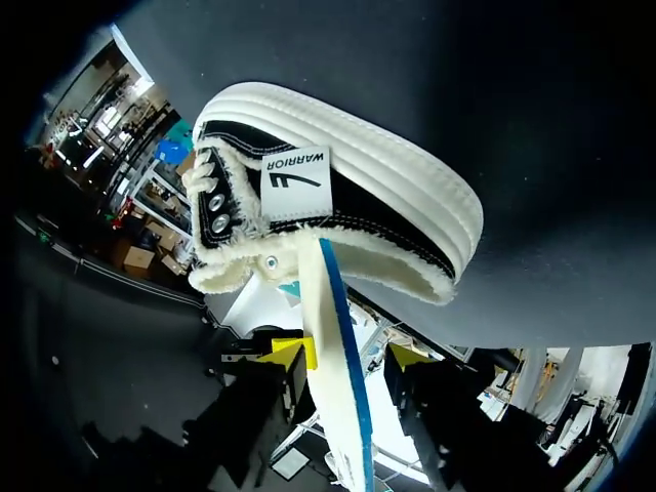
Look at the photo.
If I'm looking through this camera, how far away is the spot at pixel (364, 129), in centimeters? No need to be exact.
9 cm.
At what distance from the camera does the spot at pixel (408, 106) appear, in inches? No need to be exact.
3 in.
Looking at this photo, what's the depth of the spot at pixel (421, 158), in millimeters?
88 mm.
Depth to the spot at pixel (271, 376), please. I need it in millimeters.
67 mm.
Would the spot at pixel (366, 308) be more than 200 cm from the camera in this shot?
No.
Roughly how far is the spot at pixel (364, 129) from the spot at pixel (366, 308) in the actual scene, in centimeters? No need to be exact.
145 cm.
